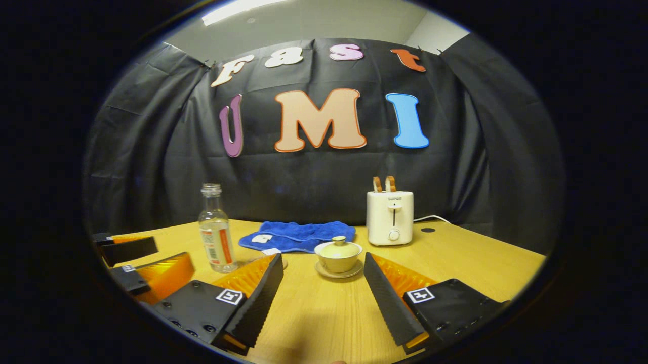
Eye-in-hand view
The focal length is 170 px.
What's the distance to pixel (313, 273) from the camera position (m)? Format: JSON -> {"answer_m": 0.283}
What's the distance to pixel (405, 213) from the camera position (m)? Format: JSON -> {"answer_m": 0.387}
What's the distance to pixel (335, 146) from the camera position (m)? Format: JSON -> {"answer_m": 0.610}
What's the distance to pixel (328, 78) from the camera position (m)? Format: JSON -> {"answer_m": 0.592}
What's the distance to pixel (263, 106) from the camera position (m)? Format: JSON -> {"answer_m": 0.615}
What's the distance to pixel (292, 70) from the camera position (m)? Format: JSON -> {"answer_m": 0.603}
